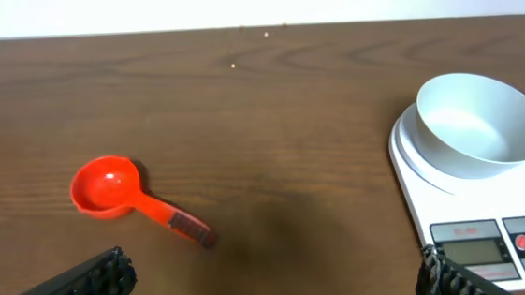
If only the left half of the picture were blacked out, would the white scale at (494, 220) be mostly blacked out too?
no
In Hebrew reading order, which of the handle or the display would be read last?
the handle
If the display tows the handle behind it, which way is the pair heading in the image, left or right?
right
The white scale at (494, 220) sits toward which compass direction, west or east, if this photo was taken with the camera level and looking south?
west
